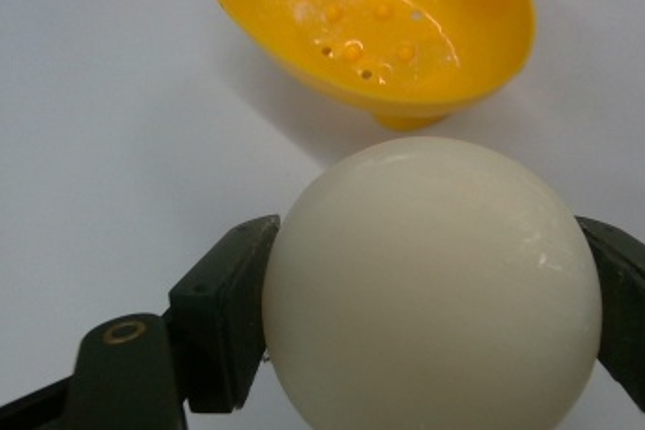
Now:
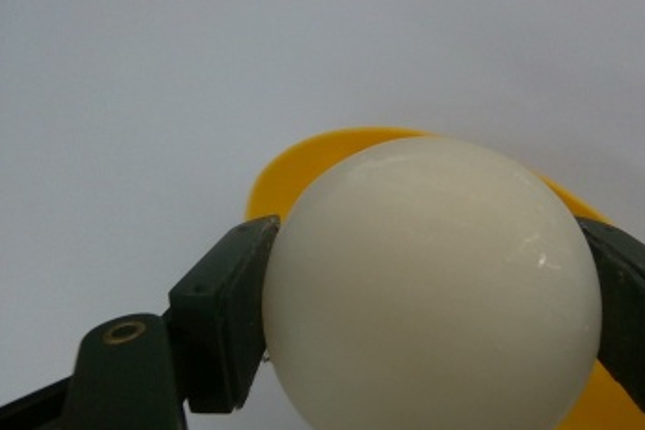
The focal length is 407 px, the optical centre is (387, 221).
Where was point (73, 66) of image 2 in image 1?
out of view
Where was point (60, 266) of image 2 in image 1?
[42, 44]
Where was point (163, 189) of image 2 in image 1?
out of view
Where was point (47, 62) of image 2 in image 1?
out of view
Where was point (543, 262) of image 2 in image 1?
moved
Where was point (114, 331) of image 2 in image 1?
on the gripper
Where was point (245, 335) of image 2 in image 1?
on the gripper
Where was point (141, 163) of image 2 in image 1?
out of view
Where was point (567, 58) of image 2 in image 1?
out of view
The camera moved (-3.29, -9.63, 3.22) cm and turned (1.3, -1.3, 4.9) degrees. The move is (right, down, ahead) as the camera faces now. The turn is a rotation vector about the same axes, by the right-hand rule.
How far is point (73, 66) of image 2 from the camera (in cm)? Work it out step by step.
Match in image 1: out of view, so can't triangulate
Depth ≈ 22.2 cm
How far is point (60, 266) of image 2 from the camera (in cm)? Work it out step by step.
Match in image 1: (42, 44)
Lens distortion: small
Without the rotation = (42, 44) rotated by (-1.3, 1.3, -4.9) degrees = (47, 87)
Parallax in y = 87 - 266 = -179 px
Pixels from centre = 87 - 221 = -134 px
Depth = (focal length * move down - pixels from centre * move ahead) / parallax = (407 * (-9.63) - (-134) * 3.22) / (-179) = (-3919.41 - (-431.48)) / (-179) = -3487.93 / (-179) = 19.5 cm
